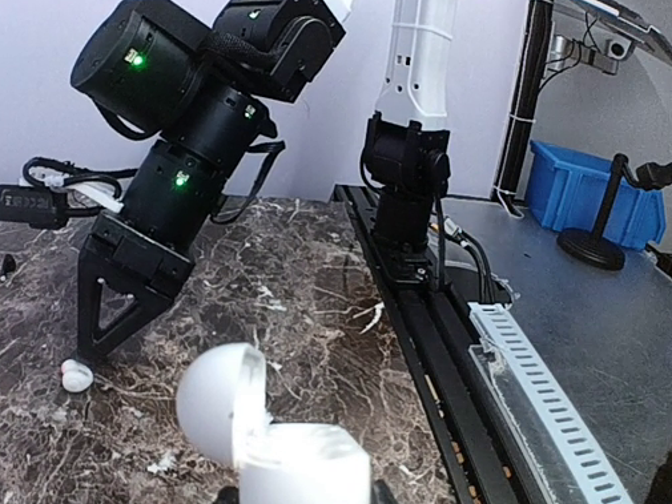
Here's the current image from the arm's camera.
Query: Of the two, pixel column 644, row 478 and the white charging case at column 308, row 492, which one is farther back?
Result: I think pixel column 644, row 478.
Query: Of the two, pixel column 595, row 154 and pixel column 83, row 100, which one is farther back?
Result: I think pixel column 595, row 154.
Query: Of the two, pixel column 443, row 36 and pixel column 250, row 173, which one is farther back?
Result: I think pixel column 250, row 173.
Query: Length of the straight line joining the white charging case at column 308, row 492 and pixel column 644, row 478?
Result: approx 12.5 inches
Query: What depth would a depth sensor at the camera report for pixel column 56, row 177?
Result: Maybe 9.8 inches.
